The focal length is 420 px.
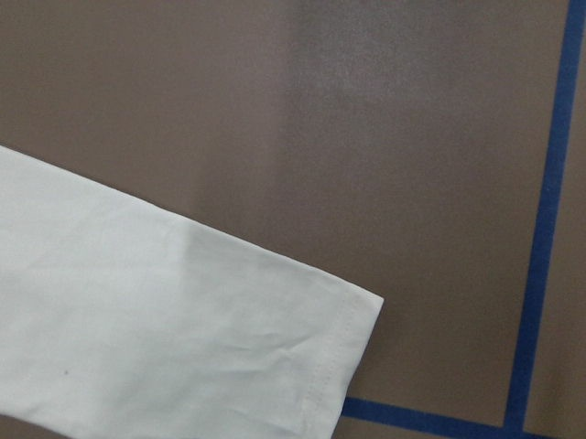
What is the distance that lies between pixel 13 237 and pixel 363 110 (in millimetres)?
199

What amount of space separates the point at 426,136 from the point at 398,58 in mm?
45

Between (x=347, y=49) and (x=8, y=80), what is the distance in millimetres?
186

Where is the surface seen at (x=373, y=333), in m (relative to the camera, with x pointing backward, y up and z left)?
(-0.216, -0.059, -0.040)

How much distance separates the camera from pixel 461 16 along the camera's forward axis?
22.5 centimetres

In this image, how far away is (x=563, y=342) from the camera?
0.697 feet

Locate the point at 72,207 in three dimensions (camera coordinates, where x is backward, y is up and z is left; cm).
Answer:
(-22.6, 0.6, 11.8)

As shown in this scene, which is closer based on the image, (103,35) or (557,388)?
(557,388)

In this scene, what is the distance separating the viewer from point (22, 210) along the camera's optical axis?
227mm

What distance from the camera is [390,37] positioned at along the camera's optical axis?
0.23 metres

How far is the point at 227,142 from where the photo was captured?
8.89 inches

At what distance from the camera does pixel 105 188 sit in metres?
0.23

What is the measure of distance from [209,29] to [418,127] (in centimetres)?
12.5

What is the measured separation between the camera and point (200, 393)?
217 mm

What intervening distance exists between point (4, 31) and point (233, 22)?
0.422ft

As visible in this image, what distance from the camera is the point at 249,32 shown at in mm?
229

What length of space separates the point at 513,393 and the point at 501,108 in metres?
0.15

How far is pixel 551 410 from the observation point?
8.28 inches

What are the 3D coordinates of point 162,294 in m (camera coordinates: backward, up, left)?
(-0.221, -0.040, 0.069)
